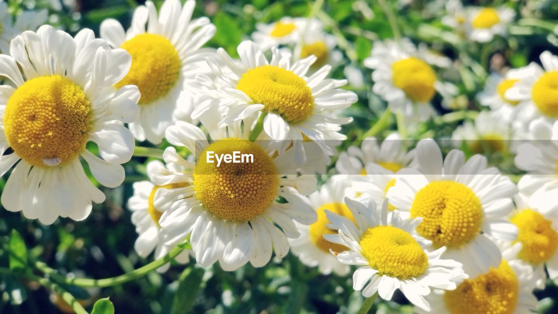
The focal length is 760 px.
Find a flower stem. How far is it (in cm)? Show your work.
Pixel: (116, 278)
Endpoints: (39, 270), (191, 247)
Size in pixels = √((191 - 39)² + (270 - 247)²) = 154 px
True size ≈ 2.7 cm
Depth = focal length × true size / size in pixels = 760 × 2.7 / 154 = 13.3 cm
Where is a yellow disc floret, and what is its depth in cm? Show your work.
Pixel: (47, 121)
Endpoints: (35, 165), (61, 76)
Size in pixels = √((61 - 35)² + (165 - 76)²) = 93 px
True size ≈ 1.5 cm
Depth = focal length × true size / size in pixels = 760 × 1.5 / 93 = 12.3 cm
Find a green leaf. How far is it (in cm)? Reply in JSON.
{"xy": [17, 252], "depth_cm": 14.6}
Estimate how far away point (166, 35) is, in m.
0.147
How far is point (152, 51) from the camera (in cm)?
14.1
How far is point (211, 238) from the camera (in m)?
0.126
